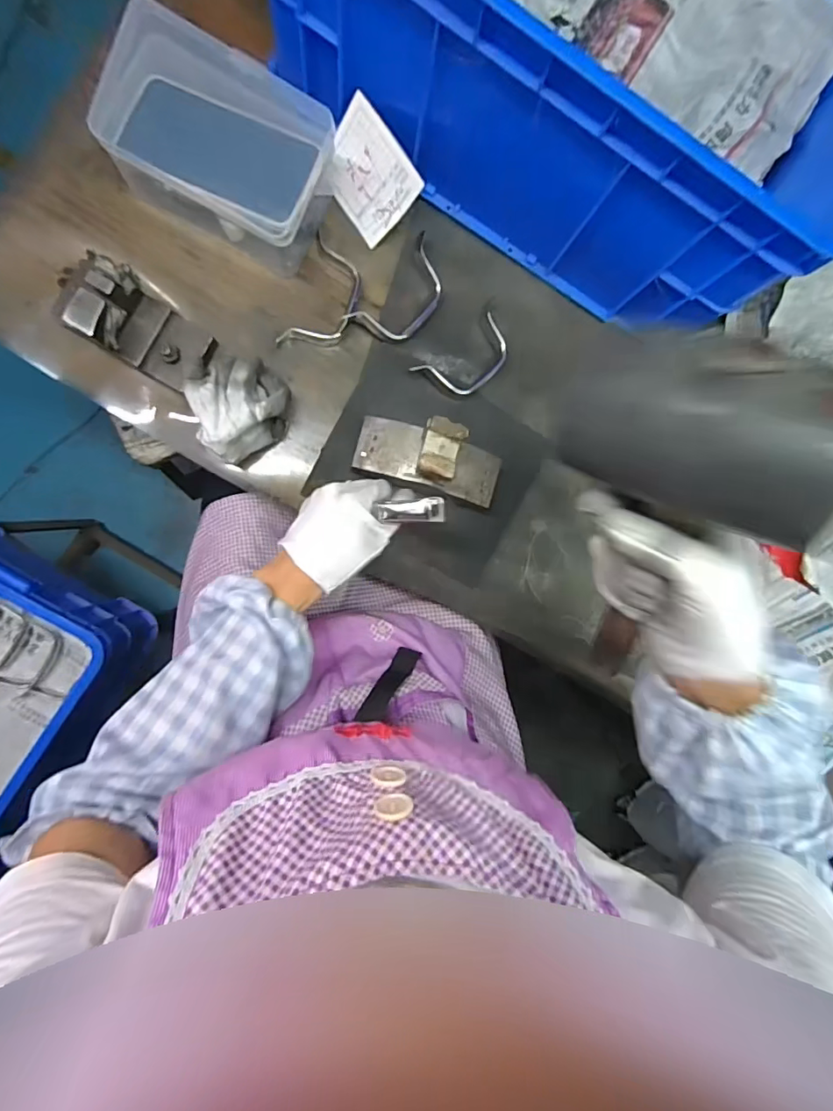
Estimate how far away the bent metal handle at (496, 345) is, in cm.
51.5
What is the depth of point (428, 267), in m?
0.49
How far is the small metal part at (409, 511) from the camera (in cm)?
41.4
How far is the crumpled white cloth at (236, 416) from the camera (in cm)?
47.0
